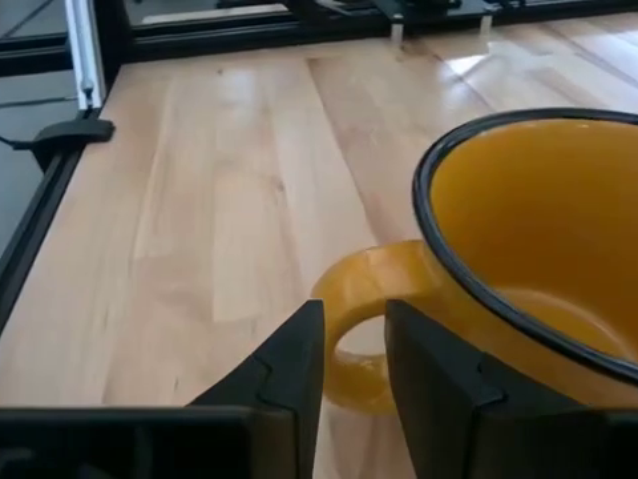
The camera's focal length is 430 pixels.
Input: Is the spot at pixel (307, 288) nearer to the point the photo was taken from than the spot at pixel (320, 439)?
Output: no
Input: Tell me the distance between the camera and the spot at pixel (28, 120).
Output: 40.4 centimetres
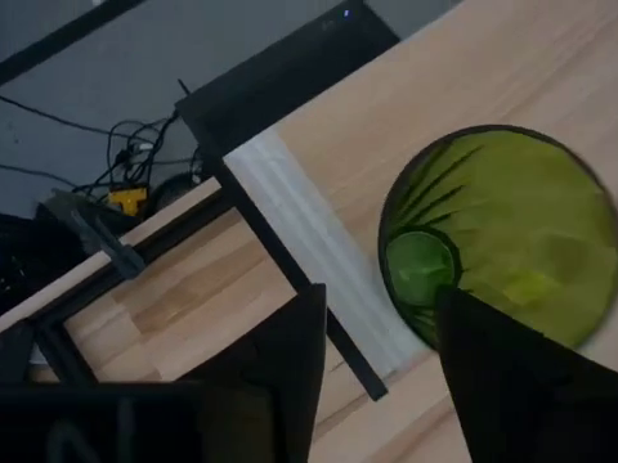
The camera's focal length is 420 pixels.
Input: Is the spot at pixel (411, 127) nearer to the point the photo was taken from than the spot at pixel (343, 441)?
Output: yes
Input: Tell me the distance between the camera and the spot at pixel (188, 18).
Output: 130.8 centimetres
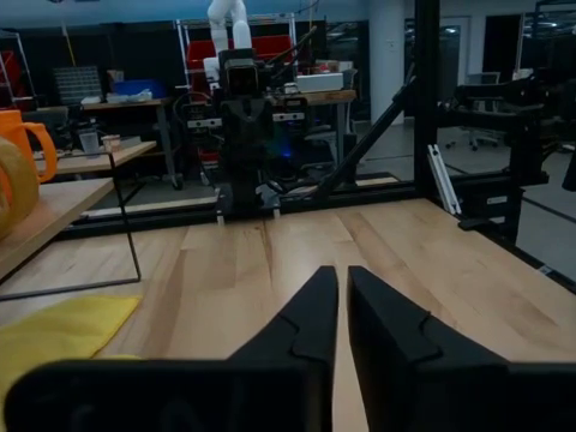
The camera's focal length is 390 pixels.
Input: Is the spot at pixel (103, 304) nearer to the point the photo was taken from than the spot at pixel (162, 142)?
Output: yes
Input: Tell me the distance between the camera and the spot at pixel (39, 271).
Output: 62.6 centimetres
